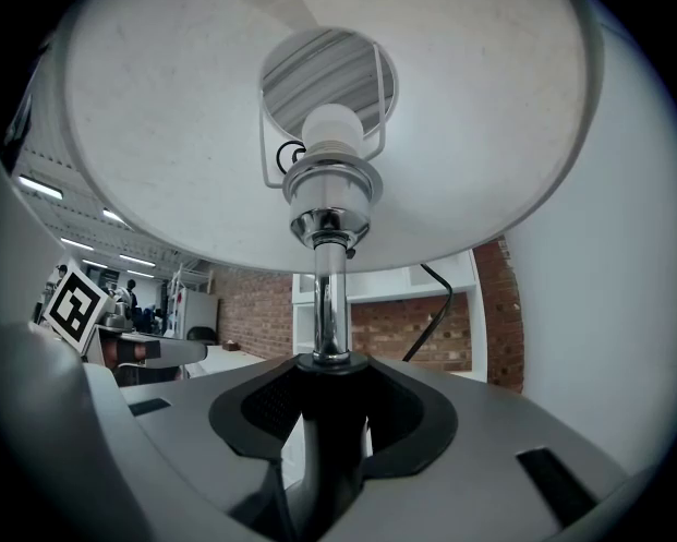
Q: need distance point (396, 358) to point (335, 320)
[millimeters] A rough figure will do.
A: 1016 mm
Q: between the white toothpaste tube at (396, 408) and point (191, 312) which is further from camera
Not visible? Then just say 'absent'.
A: absent
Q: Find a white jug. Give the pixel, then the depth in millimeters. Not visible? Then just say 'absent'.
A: absent
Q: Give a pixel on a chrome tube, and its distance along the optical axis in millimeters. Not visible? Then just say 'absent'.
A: (328, 303), 88 mm
